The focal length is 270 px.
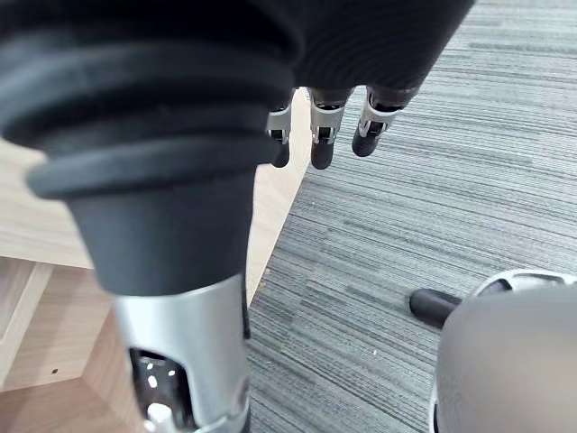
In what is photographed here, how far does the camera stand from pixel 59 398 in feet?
1.947

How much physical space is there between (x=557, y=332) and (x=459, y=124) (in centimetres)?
62.7

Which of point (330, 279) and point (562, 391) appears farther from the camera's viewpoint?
point (330, 279)

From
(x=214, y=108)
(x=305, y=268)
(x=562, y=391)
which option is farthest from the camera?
(x=305, y=268)

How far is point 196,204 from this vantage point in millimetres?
50

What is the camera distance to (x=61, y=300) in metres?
0.586

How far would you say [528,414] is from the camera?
4.43 inches

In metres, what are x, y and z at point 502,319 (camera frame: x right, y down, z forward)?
(0.122, 0.051, 0.149)

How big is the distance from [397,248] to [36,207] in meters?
0.594

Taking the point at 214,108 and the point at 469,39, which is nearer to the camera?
the point at 214,108

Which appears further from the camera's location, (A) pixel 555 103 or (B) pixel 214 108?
(A) pixel 555 103

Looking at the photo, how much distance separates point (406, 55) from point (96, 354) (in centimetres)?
87.2

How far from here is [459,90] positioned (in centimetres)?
63.3

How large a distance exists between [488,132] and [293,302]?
57.6 cm

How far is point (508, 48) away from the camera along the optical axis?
0.614m

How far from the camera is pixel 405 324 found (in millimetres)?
555

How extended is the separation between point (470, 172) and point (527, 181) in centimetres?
10.3

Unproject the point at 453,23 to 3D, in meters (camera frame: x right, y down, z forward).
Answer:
(0.040, -0.047, 0.062)

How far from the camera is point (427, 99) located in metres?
0.654

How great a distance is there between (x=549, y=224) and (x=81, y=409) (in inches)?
41.04

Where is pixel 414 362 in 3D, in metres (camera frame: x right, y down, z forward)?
(0.261, 0.263, 0.532)

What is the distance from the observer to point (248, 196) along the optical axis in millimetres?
61

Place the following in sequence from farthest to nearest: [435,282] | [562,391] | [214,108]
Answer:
1. [435,282]
2. [562,391]
3. [214,108]
